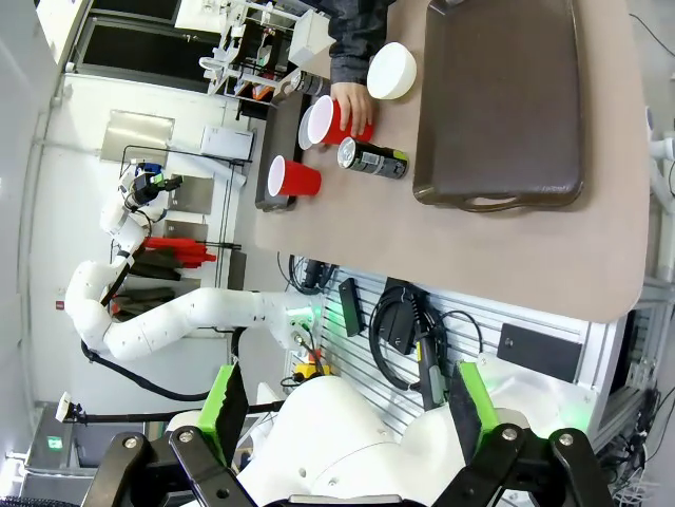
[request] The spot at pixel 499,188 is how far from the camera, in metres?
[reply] 0.477
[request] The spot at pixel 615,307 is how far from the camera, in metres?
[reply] 0.335
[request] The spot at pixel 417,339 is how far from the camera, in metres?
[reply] 0.744
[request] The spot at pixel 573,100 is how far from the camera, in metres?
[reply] 0.378
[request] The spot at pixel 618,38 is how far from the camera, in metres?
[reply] 0.312
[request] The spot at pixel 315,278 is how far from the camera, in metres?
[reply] 1.160
